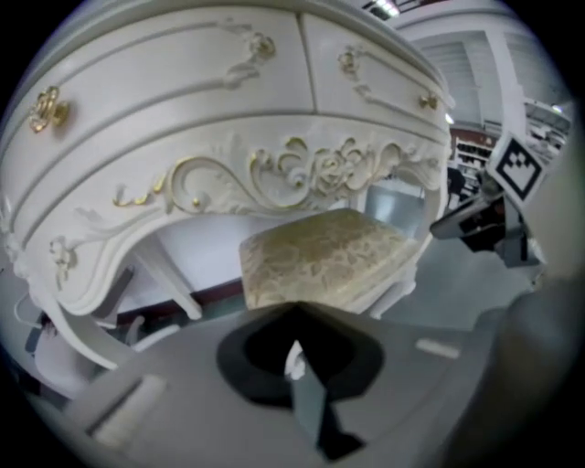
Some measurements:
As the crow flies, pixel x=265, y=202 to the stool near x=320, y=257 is 5.5 inches.
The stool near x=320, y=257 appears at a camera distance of 8.4 inches.
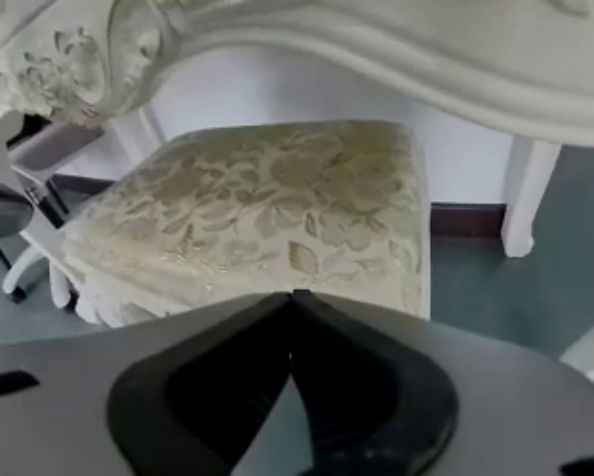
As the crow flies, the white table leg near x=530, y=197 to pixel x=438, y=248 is 9.7 inches.
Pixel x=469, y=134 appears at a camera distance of 19.0 inches.
